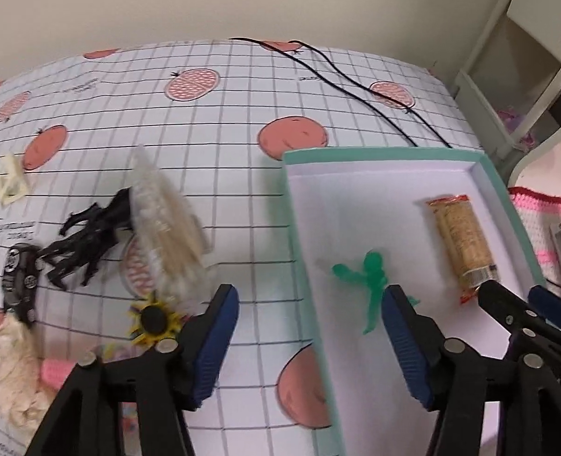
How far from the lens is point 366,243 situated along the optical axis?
0.717 ft

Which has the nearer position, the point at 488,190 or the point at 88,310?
the point at 88,310

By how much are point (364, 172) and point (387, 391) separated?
0.186 metres

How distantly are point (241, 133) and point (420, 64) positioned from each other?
399mm

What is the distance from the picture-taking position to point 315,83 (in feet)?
1.050

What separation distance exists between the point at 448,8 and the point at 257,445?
614mm

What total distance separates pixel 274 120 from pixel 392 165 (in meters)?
0.126

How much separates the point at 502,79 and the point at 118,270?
719 mm

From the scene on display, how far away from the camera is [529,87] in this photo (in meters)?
0.416

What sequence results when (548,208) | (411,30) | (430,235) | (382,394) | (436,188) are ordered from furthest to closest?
1. (411,30)
2. (548,208)
3. (436,188)
4. (430,235)
5. (382,394)

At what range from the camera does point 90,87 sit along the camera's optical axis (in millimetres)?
285

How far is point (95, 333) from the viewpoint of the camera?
0.166 m

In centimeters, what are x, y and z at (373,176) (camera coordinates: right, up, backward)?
(8.4, 4.7, -25.0)

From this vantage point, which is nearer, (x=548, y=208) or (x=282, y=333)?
(x=282, y=333)

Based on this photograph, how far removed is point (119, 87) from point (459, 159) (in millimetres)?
408

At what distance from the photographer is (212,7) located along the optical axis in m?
0.334

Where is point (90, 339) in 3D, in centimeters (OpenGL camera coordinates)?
(-13.9, -8.1, -16.3)

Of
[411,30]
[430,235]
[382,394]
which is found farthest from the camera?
[411,30]

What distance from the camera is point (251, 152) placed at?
0.837ft

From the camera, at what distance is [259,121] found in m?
0.276

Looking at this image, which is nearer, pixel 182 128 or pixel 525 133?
pixel 182 128

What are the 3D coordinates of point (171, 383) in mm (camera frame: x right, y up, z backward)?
(-30, -42, -66)

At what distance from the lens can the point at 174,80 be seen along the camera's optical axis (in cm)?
29.8
